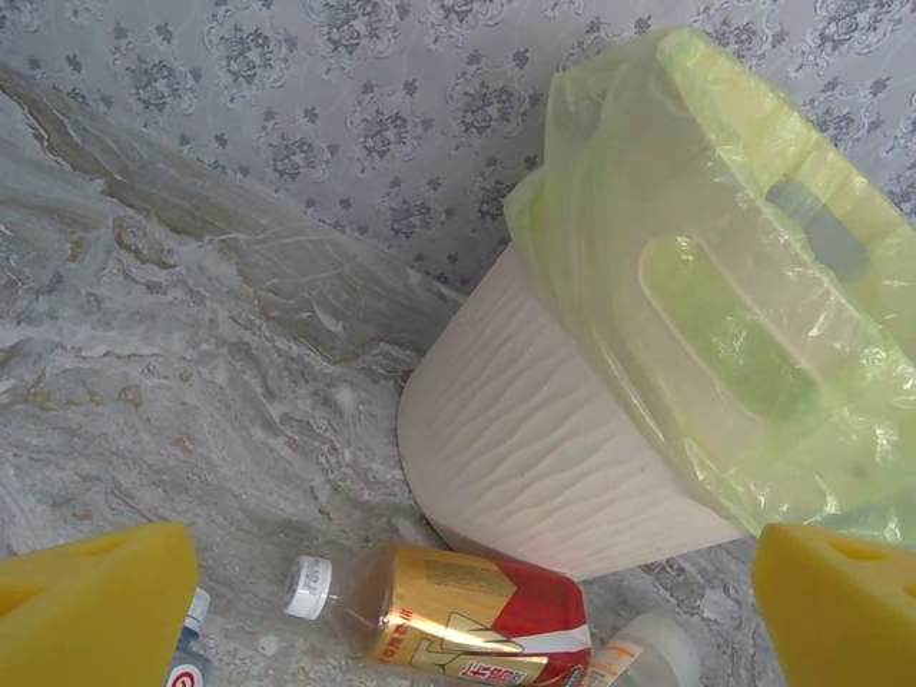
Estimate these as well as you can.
Q1. In the wrist-mounted camera's frame, is an up or a down shift needed to point at the red-label bottle? Reply in plain English.
A1. In the picture, down.

Q2. Could you work out how far sideways the hand must move to line up with the red-label bottle? Reply in plain English.
A2. Probably 0.2 cm left.

Q3. How far forward until the jaws are level with the red-label bottle? Reply in plain English.
A3. 14.5 cm in the pointing direction.

